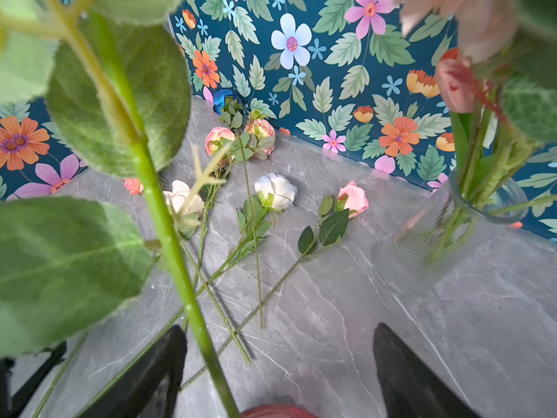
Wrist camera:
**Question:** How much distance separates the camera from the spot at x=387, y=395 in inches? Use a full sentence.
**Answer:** The camera sees the spot at x=387, y=395 at a depth of 3.3in.

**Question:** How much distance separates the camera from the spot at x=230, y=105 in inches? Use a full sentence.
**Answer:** The camera sees the spot at x=230, y=105 at a depth of 20.8in.

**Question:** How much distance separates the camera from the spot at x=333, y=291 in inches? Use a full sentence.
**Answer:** The camera sees the spot at x=333, y=291 at a depth of 14.7in.

